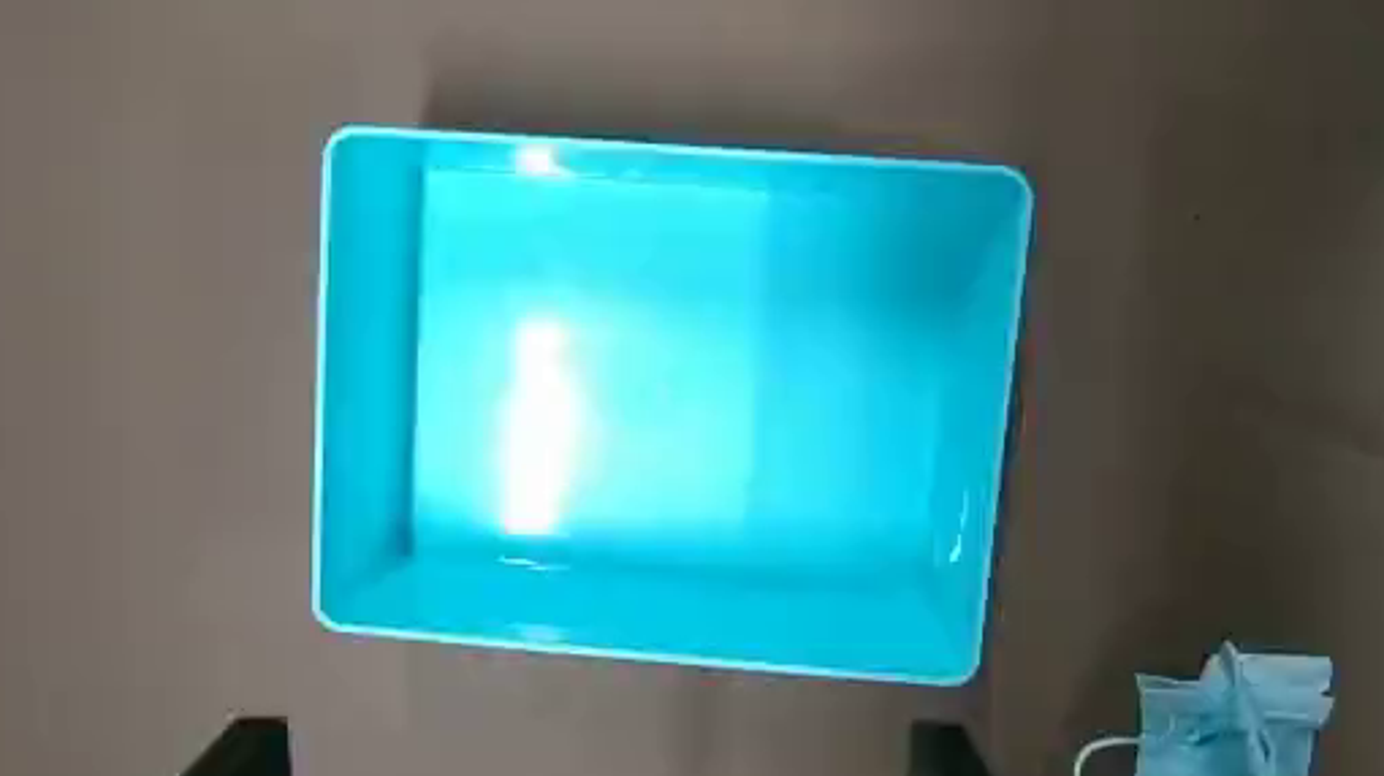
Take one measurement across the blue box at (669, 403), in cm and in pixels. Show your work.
Actual size ≈ 32.9 cm
Opposite edges: (318, 378), (1011, 428)
Size in pixels = √((1011 - 318)² + (428 - 378)²) = 695 px
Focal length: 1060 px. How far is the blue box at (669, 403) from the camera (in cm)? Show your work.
Depth = focal length · actual size / size in pixels = 1060 · 32.9 / 695 = 50.2 cm
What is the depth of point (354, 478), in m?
0.547
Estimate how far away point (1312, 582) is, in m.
0.581
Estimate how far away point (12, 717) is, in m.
0.640
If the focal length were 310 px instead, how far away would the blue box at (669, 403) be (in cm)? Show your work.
Depth = focal length · actual size / size in pixels = 310 · 32.9 / 695 = 14.7 cm
